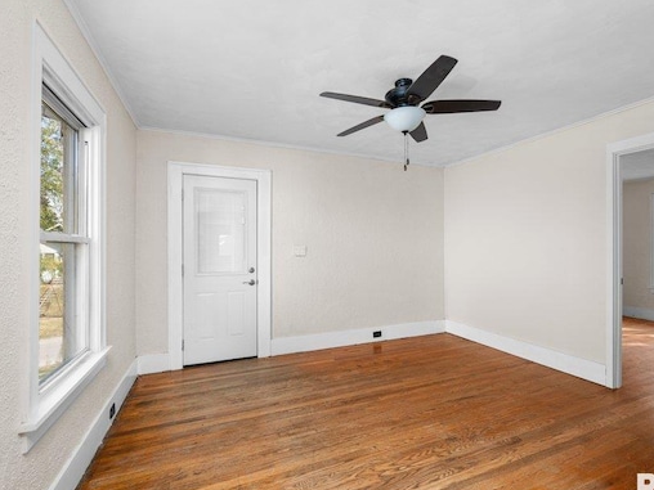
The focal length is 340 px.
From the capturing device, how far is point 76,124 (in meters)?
2.19

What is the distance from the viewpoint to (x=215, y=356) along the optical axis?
3.85 meters

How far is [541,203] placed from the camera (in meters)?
3.60

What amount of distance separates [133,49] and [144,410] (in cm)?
263

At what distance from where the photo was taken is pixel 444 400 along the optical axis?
9.18ft

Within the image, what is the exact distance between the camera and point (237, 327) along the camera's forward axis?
155 inches

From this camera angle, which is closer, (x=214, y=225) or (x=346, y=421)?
(x=346, y=421)

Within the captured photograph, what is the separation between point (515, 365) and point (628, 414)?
111 cm

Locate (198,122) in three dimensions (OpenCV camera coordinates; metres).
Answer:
(-1.27, -1.22, 3.43)

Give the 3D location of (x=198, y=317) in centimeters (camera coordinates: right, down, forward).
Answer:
(-139, 79, 380)

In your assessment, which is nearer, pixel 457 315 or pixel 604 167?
pixel 604 167

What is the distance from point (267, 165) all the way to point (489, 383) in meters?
3.32

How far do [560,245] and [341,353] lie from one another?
8.96 ft

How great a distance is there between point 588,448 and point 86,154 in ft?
12.4

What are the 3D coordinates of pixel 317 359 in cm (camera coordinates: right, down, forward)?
(-10, 132, 389)

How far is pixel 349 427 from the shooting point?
243cm

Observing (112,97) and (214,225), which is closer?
(112,97)

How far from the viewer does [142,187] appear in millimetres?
3591

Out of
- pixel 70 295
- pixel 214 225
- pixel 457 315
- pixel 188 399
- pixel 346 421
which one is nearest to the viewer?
pixel 70 295

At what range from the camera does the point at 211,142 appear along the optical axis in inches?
151

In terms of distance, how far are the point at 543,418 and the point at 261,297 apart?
2925mm

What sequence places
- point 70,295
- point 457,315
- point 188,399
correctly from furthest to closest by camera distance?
1. point 457,315
2. point 188,399
3. point 70,295

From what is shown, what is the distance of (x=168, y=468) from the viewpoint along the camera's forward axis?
206 centimetres
